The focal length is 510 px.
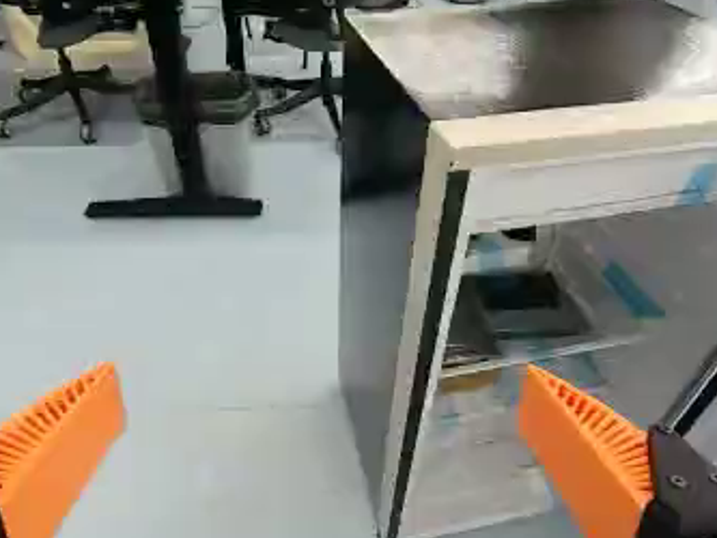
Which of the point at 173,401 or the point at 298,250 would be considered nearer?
the point at 173,401

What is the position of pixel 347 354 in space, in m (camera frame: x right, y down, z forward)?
(-0.022, 0.161, 0.968)

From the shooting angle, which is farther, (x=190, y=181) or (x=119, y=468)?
(x=190, y=181)

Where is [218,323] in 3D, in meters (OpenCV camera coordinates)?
(-0.364, 0.144, 1.311)

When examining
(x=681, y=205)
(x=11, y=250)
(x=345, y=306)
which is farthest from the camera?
(x=11, y=250)

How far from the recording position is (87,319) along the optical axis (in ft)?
4.29

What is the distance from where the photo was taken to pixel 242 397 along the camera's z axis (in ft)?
3.78

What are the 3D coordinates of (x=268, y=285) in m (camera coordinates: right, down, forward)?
(-0.255, 0.047, 1.426)

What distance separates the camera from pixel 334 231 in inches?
63.72

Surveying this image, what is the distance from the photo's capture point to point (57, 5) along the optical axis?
161.3 cm

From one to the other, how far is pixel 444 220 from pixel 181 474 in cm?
82.4

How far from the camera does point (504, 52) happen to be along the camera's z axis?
1.868 ft

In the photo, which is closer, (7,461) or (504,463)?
(7,461)

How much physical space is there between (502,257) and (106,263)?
3.773 ft

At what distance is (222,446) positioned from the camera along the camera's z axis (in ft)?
3.47

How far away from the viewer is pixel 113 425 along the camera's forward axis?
0.562 ft

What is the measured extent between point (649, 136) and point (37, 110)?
2596 mm

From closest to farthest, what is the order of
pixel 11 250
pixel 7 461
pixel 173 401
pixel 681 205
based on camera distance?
pixel 7 461
pixel 681 205
pixel 173 401
pixel 11 250

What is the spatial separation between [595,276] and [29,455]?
2.900ft

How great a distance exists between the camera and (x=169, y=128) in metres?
1.39

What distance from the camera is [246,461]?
103.6cm

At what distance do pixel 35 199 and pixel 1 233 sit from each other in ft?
0.66

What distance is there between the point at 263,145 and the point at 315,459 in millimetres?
1349
